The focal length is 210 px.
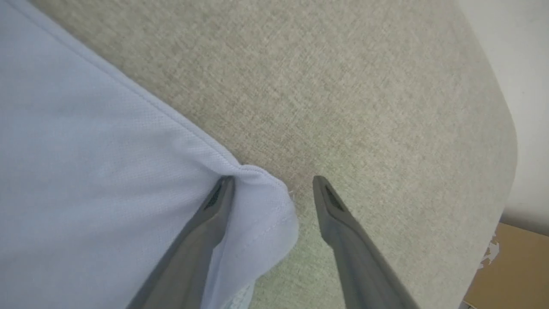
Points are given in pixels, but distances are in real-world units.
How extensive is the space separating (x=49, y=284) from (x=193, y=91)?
88 millimetres

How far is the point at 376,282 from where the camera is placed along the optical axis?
0.060 meters

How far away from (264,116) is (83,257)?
0.087 metres

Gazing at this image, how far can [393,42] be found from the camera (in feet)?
0.401

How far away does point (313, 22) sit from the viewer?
0.102 m

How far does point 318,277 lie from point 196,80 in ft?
0.394

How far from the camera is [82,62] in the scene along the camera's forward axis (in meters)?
0.065

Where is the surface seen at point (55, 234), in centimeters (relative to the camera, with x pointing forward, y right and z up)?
(6.9, -7.5, -2.8)

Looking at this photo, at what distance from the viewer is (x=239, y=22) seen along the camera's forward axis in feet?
0.292

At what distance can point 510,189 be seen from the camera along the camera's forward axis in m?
0.199

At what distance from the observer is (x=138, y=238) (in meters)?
0.080

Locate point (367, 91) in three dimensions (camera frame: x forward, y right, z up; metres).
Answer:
(0.118, 0.053, 0.035)

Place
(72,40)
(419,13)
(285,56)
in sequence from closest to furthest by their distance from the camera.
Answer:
1. (72,40)
2. (285,56)
3. (419,13)

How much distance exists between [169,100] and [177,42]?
23mm

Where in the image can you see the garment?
[262,201]

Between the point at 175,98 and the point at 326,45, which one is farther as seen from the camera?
the point at 326,45

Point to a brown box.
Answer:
[510, 265]

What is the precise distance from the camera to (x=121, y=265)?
0.257 ft

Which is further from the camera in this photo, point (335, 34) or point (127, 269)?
point (335, 34)
